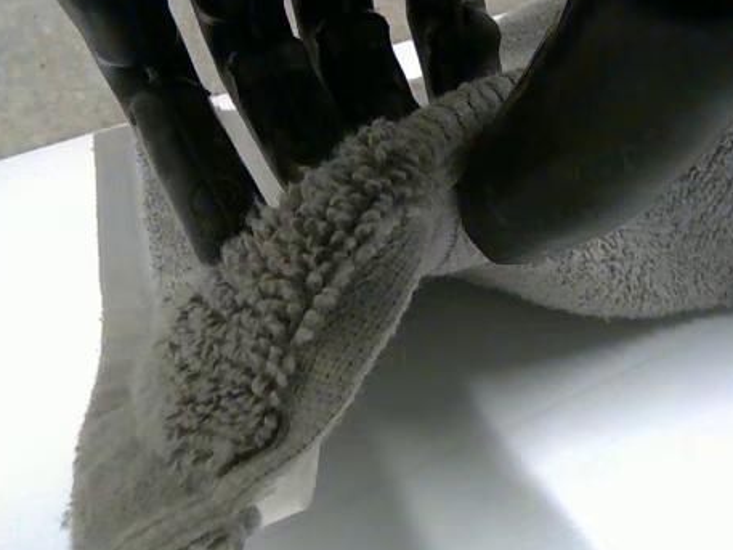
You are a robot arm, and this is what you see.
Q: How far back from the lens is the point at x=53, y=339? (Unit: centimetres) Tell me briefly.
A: Looking through the camera, the point at x=53, y=339 is about 30.0 centimetres away.
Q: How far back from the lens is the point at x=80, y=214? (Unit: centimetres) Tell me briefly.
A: Looking through the camera, the point at x=80, y=214 is about 43.2 centimetres away.
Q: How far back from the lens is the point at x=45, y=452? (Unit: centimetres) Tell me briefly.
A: Looking through the camera, the point at x=45, y=452 is about 23.5 centimetres away.
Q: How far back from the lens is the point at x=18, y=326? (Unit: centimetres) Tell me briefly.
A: Looking through the camera, the point at x=18, y=326 is about 31.7 centimetres away.
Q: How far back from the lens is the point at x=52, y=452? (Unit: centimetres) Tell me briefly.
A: Looking through the camera, the point at x=52, y=452 is about 23.4 centimetres away.
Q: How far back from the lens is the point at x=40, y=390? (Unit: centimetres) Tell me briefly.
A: Looking through the camera, the point at x=40, y=390 is about 26.8 centimetres away.
